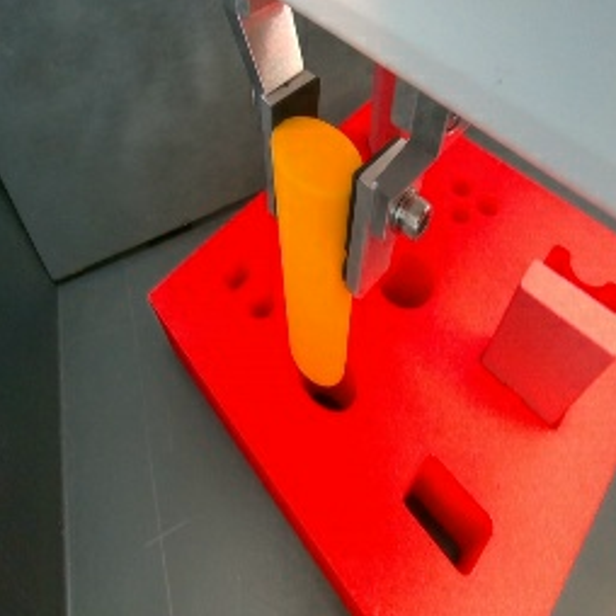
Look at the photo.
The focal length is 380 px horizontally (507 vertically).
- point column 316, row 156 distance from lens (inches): 4.8
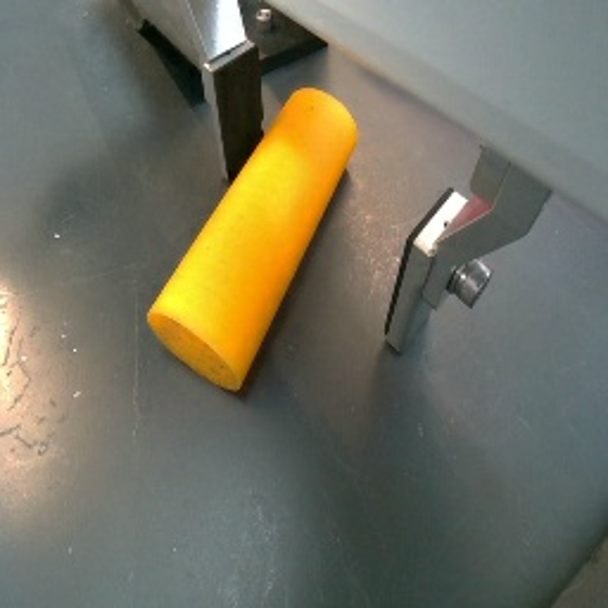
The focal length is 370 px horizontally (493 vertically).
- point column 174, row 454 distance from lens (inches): 4.4
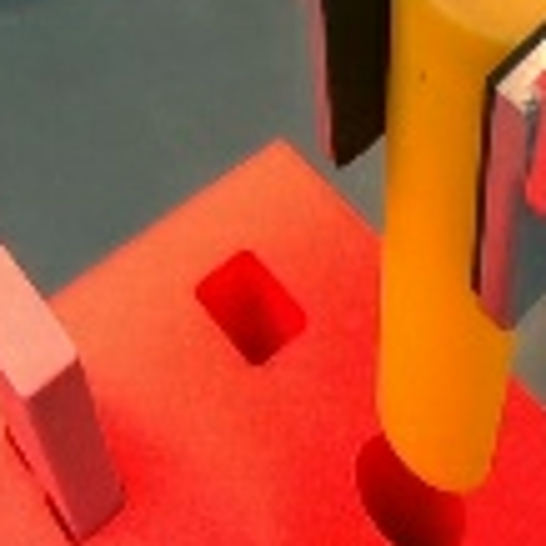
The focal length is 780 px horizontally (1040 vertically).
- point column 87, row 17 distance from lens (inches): 17.8
